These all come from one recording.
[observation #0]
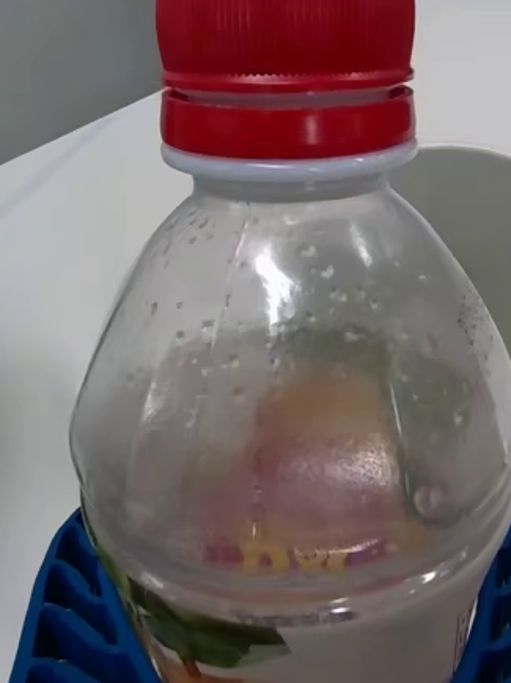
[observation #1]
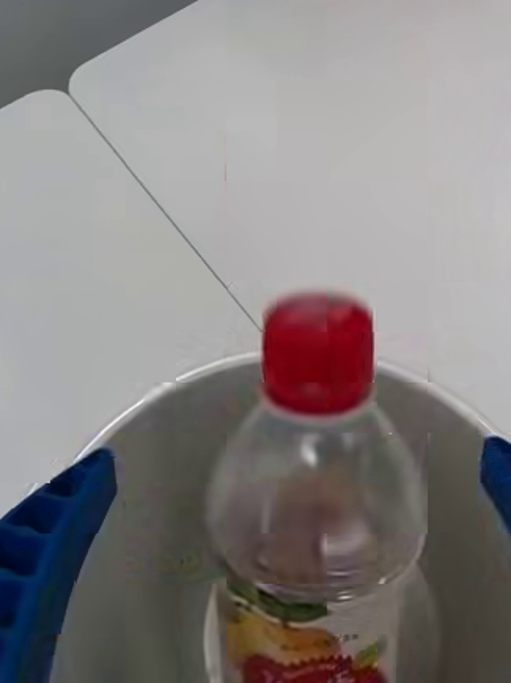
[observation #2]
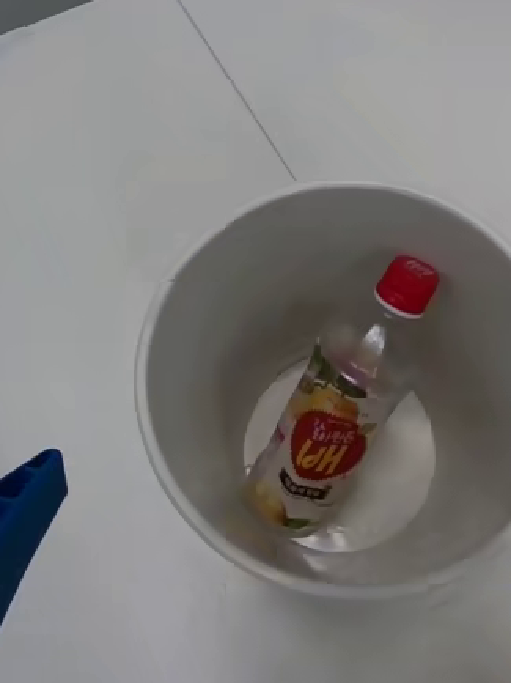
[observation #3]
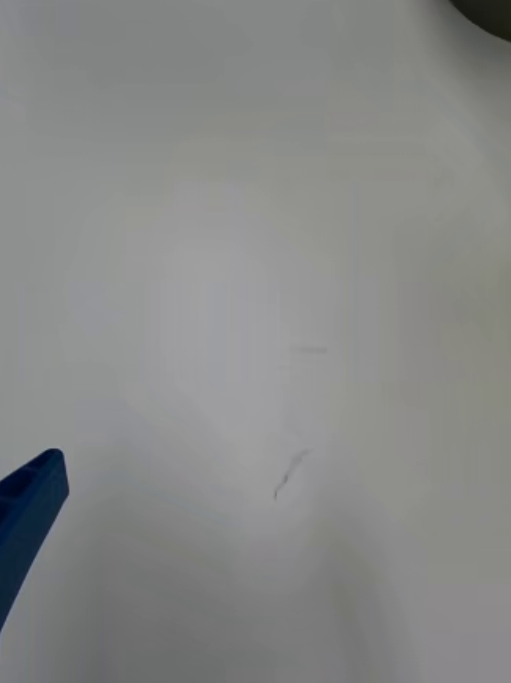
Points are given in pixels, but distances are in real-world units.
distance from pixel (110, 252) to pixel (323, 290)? 119 mm
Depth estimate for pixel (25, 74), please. 361 mm
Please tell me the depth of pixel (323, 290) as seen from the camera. 350 mm
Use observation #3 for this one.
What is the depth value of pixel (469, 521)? 331 mm
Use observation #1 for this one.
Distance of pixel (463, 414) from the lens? 241 mm
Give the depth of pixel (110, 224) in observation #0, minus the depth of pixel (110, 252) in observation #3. 383 mm
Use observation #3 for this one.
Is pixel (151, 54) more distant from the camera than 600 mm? no
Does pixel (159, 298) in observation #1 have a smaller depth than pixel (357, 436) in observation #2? no
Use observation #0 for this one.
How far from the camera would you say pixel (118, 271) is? 687 mm
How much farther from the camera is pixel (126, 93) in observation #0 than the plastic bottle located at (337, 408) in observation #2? 1123 mm
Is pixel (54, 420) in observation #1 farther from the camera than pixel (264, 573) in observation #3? yes
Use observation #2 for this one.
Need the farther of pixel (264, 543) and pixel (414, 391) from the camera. pixel (414, 391)
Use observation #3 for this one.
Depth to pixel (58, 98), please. 359 mm
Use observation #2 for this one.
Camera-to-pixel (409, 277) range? 361 mm
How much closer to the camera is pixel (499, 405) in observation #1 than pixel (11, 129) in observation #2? 182 mm
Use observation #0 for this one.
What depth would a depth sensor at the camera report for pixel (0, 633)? 508 mm
